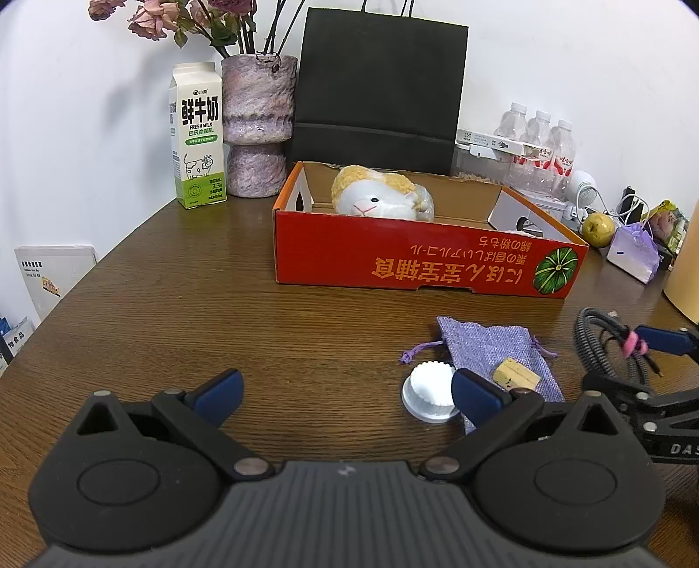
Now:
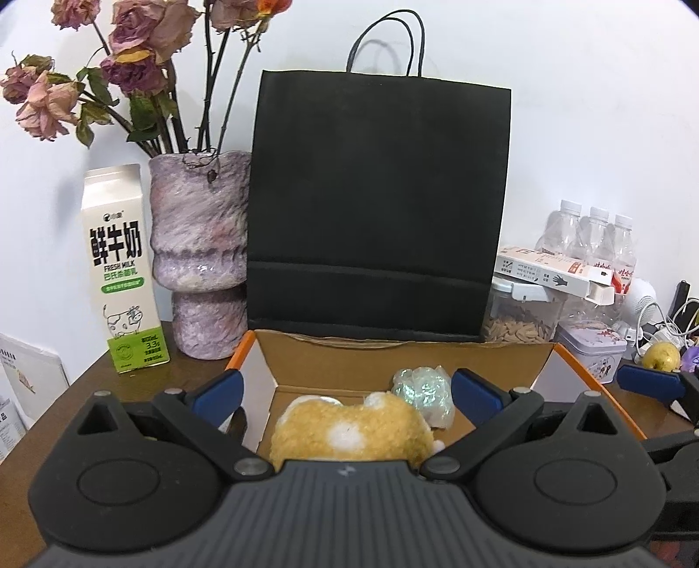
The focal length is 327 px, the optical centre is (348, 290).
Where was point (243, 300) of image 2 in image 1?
[284, 156]
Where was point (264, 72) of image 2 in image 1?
[310, 8]
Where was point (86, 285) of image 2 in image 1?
[134, 170]
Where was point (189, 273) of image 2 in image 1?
[253, 130]
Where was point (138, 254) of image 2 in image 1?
[215, 118]
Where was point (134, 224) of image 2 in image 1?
[215, 98]
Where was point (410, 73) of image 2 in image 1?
[403, 13]
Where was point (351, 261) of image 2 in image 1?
[364, 123]
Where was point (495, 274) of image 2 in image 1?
[458, 139]
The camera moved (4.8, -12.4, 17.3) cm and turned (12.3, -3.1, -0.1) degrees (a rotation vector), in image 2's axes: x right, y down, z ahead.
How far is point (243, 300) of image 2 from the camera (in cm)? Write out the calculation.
Same point in image 1: (284, 156)
Lens distortion: too large to triangulate
Estimated depth ~ 37.2 cm
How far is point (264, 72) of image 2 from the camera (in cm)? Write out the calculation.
Same point in image 1: (310, 8)
Lens distortion: too large to triangulate
Estimated depth ~ 26.3 cm
